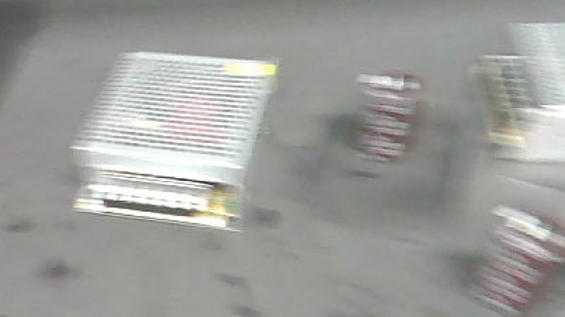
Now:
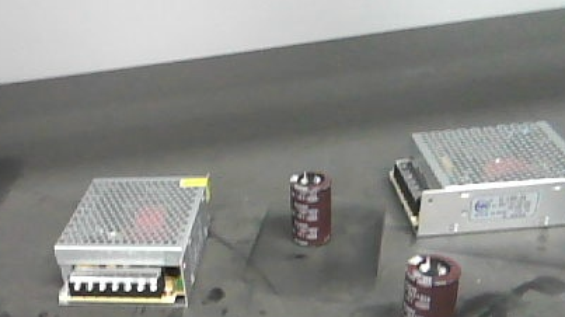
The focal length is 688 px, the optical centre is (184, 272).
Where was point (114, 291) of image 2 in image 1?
[153, 206]
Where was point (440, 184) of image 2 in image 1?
[557, 99]
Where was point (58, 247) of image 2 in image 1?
[89, 147]
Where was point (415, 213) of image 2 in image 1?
[521, 133]
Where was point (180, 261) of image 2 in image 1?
[235, 180]
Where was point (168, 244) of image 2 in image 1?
[222, 155]
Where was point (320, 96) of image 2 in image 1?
out of view
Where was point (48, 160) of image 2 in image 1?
[77, 10]
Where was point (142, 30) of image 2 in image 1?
out of view
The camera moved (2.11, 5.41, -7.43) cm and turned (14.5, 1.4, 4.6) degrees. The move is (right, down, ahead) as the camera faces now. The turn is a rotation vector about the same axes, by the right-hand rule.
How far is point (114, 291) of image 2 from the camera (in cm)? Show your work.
In image 1: (153, 206)
Lens distortion: small
With the camera's turn undone = (153, 206) rotated by (-14.5, -1.4, -4.6) degrees = (138, 385)
Parallax in y = 385 - 291 = 94 px
Pixels from centre = 385 - 272 = 113 px
Depth = (focal length × move down - pixels from centre × move ahead) / parallax = (688 × 5.41 - 113 × (-7.43)) / 94 = (3722.08 - (-839.59)) / 94 = 4561.67 / 94 = 48.5 cm
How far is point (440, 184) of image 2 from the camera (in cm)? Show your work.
In image 1: (557, 99)
Lens distortion: small
With the camera's turn undone = (557, 99) rotated by (-14.5, -1.4, -4.6) degrees = (516, 250)
Parallax in x = 516 - 440 = 76 px
Pixels from centre = 516 - 184 = 332 px
Depth = (focal length × move right - pixels from centre × move ahead) / parallax = (688 × 2.11 - 332 × (-7.43)) / 76 = (1451.68 - (-2466.76)) / 76 = 3918.44 / 76 = 51.6 cm
